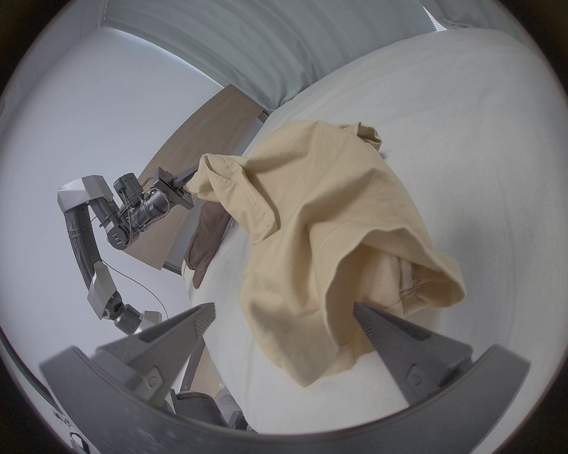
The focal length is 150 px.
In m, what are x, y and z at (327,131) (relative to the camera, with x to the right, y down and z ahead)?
(0.042, -0.091, 0.128)

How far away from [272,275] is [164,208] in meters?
0.31

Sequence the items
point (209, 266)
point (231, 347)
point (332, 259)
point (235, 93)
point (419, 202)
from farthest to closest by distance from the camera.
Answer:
point (235, 93) → point (209, 266) → point (231, 347) → point (419, 202) → point (332, 259)

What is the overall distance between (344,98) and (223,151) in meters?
0.90

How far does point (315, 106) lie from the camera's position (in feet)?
1.54

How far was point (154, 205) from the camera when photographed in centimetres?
25.8

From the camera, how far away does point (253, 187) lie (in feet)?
0.68

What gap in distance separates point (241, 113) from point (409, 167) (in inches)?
53.29

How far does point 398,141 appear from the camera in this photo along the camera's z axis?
159 millimetres

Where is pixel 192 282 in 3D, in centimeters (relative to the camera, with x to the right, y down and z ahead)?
(-35.1, 21.1, 51.8)

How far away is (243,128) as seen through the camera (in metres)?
1.07

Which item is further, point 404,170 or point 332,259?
point 404,170

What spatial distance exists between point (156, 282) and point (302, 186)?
1069 mm

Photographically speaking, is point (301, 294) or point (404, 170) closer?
point (301, 294)

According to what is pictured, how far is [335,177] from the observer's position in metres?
0.08

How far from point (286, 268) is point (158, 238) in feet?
3.23

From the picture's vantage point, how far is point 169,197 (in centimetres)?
26.7

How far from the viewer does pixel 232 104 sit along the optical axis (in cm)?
100.3

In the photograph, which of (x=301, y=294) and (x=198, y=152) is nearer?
(x=301, y=294)

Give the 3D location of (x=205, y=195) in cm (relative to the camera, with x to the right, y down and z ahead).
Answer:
(-14.7, -6.1, 26.5)

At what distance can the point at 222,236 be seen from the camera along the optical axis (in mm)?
461

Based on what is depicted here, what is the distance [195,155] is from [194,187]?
2.766 feet

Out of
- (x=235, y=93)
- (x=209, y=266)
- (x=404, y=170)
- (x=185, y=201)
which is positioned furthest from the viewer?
(x=235, y=93)
